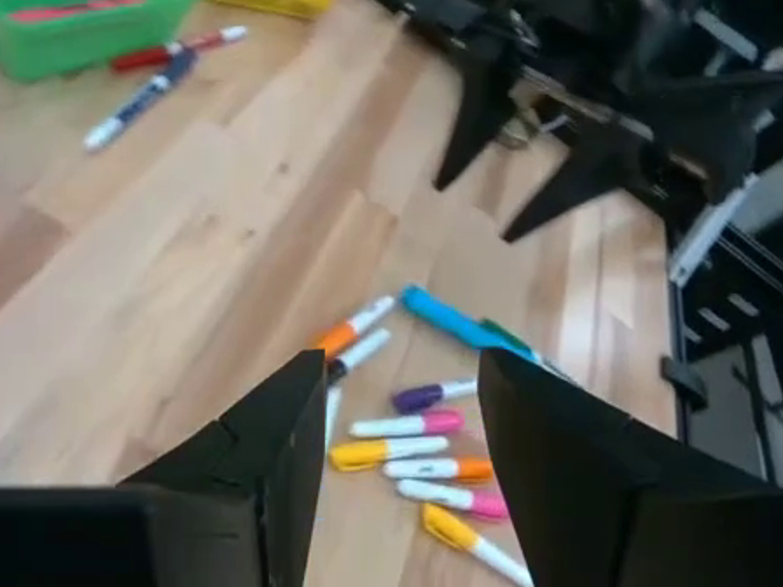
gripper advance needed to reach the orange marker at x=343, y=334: 243mm.
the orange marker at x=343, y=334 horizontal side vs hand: Left.
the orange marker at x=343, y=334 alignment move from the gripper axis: Left 20mm, then down 108mm.
